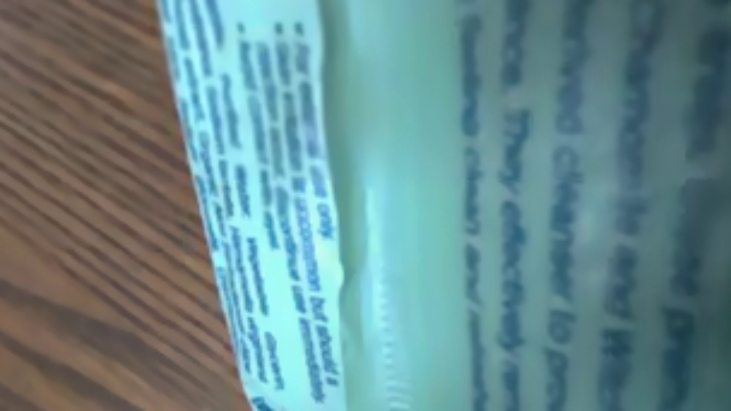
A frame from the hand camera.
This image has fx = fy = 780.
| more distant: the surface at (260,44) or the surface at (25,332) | The surface at (25,332) |
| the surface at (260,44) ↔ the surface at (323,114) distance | 1 centimeter |
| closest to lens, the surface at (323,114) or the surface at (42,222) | The surface at (323,114) |
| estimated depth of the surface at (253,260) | 9 centimeters |
